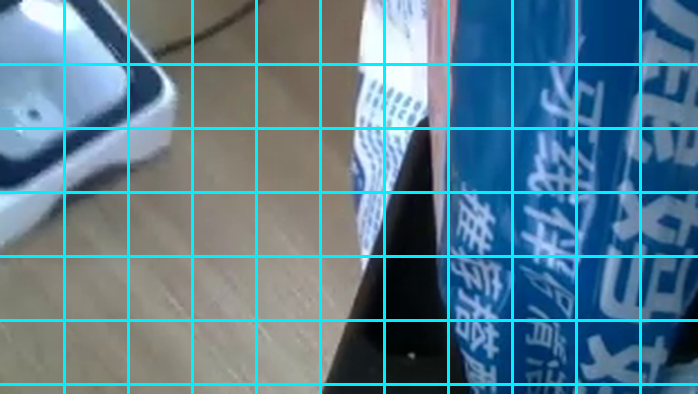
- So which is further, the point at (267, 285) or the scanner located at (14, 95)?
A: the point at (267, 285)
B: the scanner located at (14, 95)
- A
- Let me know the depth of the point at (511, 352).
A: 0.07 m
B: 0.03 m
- A
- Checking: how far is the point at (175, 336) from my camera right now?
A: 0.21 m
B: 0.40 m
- B
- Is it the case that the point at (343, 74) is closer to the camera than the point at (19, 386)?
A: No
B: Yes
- A
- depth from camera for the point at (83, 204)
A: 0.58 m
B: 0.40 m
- B
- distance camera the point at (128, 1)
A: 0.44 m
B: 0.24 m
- A
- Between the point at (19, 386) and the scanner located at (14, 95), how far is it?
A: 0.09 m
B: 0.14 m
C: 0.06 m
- B
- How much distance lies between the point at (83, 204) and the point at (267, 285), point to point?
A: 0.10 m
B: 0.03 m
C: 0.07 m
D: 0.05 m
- A
